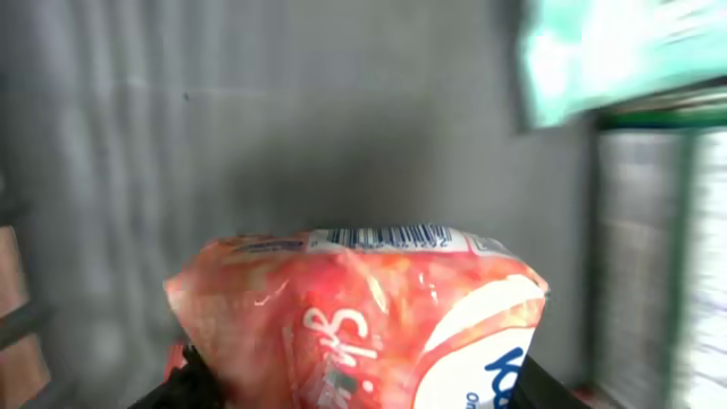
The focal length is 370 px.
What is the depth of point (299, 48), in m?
0.10
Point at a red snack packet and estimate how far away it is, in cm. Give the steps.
Position in the image: (349, 318)
Endpoints: (177, 316), (540, 316)
Apparent span = 540 − 177 = 363 px
Real span ≈ 6.4 cm
Depth = focal length × real span / apparent span = 370 × 6.4 / 363 = 6.5 cm
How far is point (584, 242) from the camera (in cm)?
11.0
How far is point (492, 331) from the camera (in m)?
0.06
